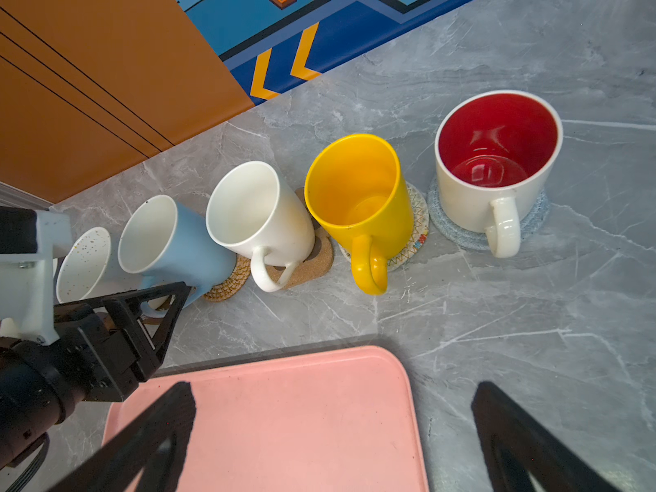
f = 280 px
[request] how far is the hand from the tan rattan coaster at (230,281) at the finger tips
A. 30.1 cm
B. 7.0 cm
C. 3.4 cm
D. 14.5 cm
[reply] A. 30.1 cm
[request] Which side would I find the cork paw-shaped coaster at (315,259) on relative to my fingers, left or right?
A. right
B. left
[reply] B. left
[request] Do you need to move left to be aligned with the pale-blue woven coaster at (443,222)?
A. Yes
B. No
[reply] B. No
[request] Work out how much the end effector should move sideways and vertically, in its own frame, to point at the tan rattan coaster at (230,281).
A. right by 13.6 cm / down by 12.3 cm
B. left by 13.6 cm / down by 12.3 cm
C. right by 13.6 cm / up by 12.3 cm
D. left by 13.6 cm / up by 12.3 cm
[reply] B. left by 13.6 cm / down by 12.3 cm
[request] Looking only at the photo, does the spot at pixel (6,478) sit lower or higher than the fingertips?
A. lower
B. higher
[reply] A. lower
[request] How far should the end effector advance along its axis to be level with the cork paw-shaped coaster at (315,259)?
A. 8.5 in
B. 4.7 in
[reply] A. 8.5 in
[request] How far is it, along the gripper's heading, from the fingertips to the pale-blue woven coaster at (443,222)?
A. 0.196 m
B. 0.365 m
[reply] A. 0.196 m
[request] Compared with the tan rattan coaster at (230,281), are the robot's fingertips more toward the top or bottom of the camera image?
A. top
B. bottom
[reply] B. bottom
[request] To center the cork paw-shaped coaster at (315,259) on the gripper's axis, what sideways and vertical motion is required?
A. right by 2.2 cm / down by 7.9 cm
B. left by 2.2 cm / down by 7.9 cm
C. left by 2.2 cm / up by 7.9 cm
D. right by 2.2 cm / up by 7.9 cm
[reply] B. left by 2.2 cm / down by 7.9 cm
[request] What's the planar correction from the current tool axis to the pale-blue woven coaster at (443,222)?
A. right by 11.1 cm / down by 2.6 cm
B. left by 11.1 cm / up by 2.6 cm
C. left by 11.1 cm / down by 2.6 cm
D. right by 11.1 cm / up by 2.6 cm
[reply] A. right by 11.1 cm / down by 2.6 cm
